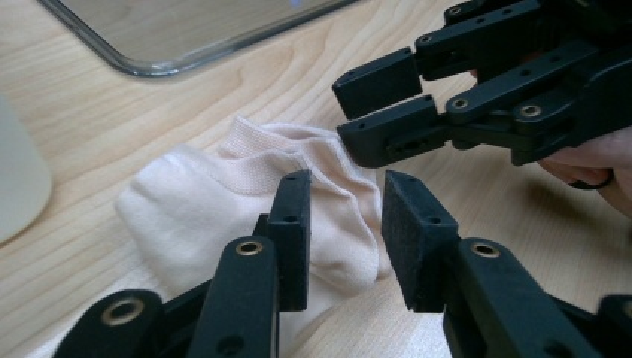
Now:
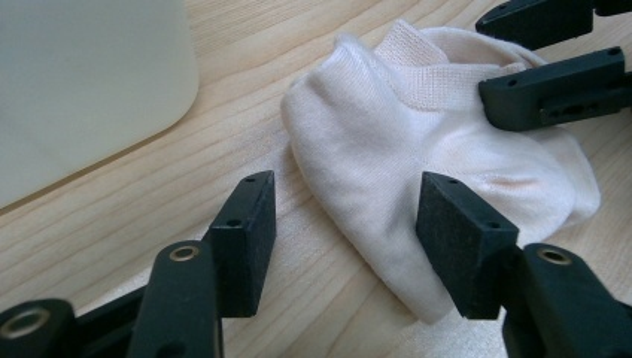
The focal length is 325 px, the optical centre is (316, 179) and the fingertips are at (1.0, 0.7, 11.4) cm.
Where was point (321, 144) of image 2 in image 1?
[153, 234]
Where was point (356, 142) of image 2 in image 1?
[186, 226]
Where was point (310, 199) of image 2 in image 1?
[162, 282]
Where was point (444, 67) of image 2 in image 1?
[271, 157]
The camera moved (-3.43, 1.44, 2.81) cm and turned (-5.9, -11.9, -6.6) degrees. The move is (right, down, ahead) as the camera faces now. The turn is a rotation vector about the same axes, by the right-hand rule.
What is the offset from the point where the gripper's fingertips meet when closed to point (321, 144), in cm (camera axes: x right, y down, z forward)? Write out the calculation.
Match in image 1: (153, 234)
Lens distortion: small
Corrected for the turn = (153, 234) rotated by (5.9, 11.9, 6.6) degrees = (229, 183)
Parallax in x = 229 - 321 = -92 px
Pixels from centre = 229 - 316 = -87 px
Depth = (focal length × move right - pixels from centre × move ahead) / parallax = (325 × (-3.43) - (-87) × 2.81) / (-92) = (-1114.75 - (-244.47)) / (-92) = -870.28 / (-92) = 9.5 cm
Right of the camera = (x - centre x) × depth / focal length = (321 - 316) × 9.5 / 325 = 0.1 cm
Down from the camera = (y - centre y) × depth / focal length = (144 - 179) × 9.5 / 325 = -1.0 cm
Offset = (right, down, depth) - fingertips = (0.1, -1.0, 9.5) - (1.0, 0.7, 11.4) = (-0.9, -1.7, -1.9) cm
Would closing now pinch that exact spot? no
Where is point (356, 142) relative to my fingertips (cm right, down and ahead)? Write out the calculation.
Match in image 1: (186, 226)
Lens distortion: small
Corrected for the turn = (186, 226) rotated by (5.9, 11.9, 6.6) degrees = (258, 180)
Parallax in x = 258 - 356 = -98 px
Pixels from centre = 258 - 316 = -58 px
Depth = (focal length × move right - pixels from centre × move ahead) / parallax = (325 × (-3.43) - (-58) × 2.81) / (-98) = (-1114.75 - (-162.98)) / (-98) = -951.77 / (-98) = 9.7 cm
Right of the camera = (x - centre x) × depth / focal length = (356 - 316) × 9.7 / 325 = 1.2 cm
Down from the camera = (y - centre y) × depth / focal length = (142 - 179) × 9.7 / 325 = -1.1 cm
Offset = (right, down, depth) - fingertips = (1.2, -1.1, 9.7) - (1.0, 0.7, 11.4) = (0.2, -1.8, -1.7) cm
Would closing now pinch that exact spot? no
